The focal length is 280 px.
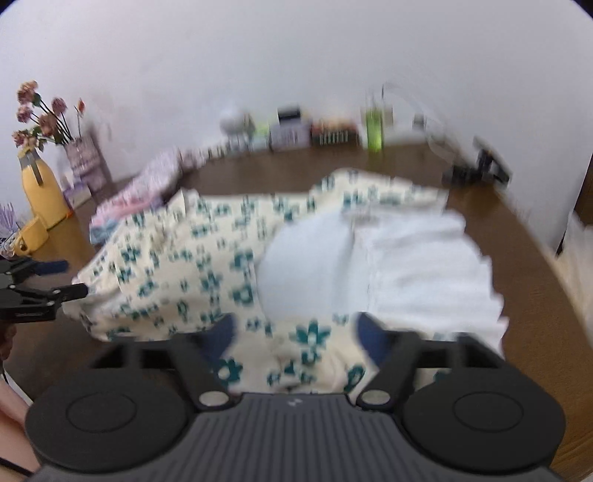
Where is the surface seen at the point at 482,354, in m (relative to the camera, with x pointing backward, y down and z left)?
(-0.066, 0.030, -0.056)

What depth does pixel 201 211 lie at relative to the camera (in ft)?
1.516

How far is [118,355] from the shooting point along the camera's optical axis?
7.0cm

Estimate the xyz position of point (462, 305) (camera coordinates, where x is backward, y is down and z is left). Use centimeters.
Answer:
(-22.5, 4.9, -15.6)

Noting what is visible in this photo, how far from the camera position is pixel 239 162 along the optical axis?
2.261ft

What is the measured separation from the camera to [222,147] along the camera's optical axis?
782 millimetres

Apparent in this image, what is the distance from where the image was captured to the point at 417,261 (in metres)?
0.276

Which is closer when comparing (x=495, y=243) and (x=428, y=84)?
(x=495, y=243)

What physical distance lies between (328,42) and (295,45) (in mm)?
89

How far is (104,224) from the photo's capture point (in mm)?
473

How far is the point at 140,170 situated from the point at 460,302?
111.7 centimetres

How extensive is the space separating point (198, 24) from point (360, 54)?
1.551ft

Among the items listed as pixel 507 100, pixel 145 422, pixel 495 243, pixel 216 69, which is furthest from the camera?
pixel 216 69

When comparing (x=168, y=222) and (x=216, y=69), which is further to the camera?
(x=216, y=69)

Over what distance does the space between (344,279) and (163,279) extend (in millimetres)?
231

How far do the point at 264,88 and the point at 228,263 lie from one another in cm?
58.3

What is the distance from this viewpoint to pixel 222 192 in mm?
546

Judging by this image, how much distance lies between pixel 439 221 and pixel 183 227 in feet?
1.258

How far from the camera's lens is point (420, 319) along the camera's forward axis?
227 millimetres

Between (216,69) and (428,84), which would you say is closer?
(428,84)

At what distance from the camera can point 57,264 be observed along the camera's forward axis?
27.8cm

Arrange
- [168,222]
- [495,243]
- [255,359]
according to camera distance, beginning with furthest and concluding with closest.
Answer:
[168,222] → [495,243] → [255,359]

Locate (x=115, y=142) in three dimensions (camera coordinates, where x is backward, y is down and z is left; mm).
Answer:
(-878, -442, 720)
